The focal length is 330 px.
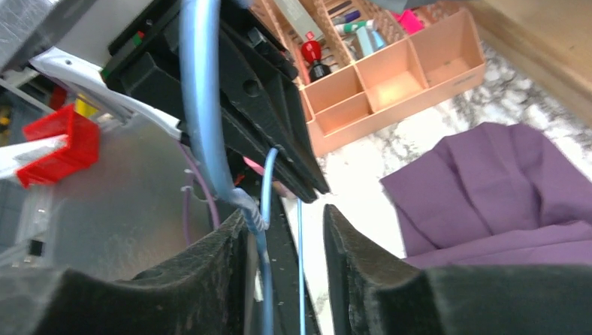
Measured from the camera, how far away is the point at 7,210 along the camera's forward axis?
1745 millimetres

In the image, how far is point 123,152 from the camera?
2.304 ft

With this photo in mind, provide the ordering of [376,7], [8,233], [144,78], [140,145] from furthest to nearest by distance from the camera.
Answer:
[8,233]
[140,145]
[376,7]
[144,78]

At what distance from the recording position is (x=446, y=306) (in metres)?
0.032

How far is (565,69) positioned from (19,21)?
50.2 cm

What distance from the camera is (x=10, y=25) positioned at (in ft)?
0.336

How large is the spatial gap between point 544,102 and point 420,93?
16.1 centimetres

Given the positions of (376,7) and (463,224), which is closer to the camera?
(463,224)

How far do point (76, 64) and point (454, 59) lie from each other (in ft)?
1.719

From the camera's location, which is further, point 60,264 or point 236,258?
point 60,264

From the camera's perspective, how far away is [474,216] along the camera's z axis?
0.380m

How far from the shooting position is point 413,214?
1.363ft

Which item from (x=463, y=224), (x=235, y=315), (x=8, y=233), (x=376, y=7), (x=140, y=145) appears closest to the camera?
(x=235, y=315)

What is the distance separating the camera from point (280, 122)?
179 millimetres

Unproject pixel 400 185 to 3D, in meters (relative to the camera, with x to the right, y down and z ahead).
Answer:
(0.141, 0.025, 0.436)

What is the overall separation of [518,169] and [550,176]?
3.1 cm

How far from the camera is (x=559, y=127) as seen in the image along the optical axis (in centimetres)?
40.4

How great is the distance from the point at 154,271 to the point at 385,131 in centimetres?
45.9

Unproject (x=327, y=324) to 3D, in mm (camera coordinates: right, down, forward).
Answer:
(39, 197, 405)

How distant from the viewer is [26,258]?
2.094 feet

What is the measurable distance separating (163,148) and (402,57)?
478 mm

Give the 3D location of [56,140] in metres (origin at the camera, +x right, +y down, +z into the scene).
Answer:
(-0.526, -0.058, 0.719)

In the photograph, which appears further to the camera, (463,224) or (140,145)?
(140,145)
